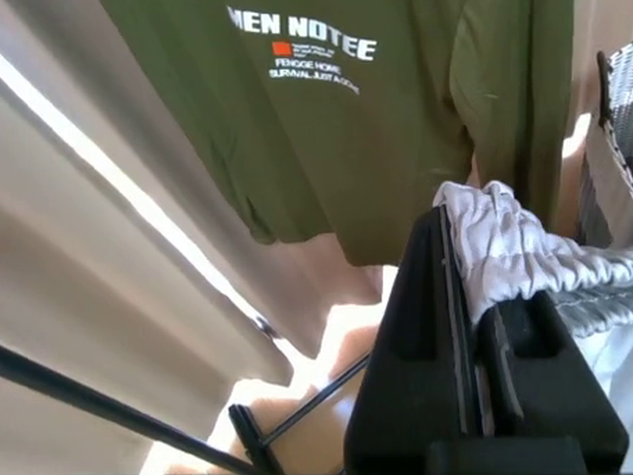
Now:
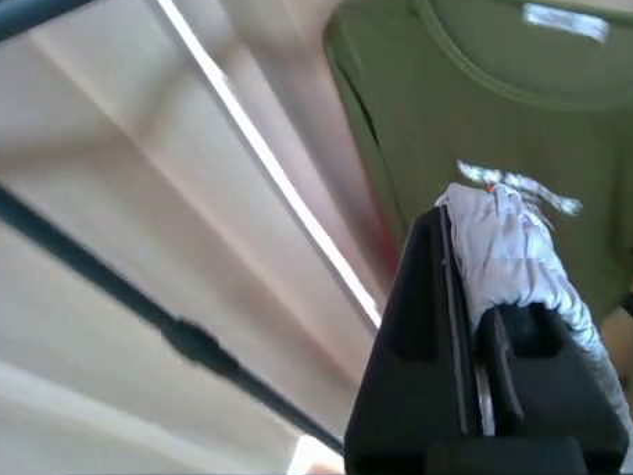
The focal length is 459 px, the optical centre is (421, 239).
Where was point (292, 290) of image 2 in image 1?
[67, 233]
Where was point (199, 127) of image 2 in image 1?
out of view
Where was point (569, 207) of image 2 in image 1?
[364, 51]
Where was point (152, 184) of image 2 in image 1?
out of view
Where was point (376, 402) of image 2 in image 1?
on the gripper
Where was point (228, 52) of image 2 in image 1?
out of view
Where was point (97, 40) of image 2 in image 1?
out of view
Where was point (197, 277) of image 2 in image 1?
out of view
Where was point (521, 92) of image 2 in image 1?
out of view
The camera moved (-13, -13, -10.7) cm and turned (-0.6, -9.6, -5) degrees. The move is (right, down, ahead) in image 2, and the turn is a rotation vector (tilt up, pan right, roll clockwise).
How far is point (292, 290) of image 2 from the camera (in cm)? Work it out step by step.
Same point in image 1: (67, 233)
Lens distortion: small
Corrected for the turn = (67, 233) rotated by (0.6, 9.6, 5) degrees = (178, 204)
Parallax in x = 178 - 292 = -114 px
Pixels from centre = 178 - 421 = -243 px
Depth = (focal length * move right - pixels from centre * move ahead) / parallax = (459 * (-13) - (-243) * (-10.7)) / (-114) = (-5967 - 2600.1) / (-114) = -8567.1 / (-114) = 75.2 cm
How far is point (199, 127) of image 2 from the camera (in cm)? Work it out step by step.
Same point in image 1: out of view, so can't triangulate
Estimated depth: about 47.2 cm
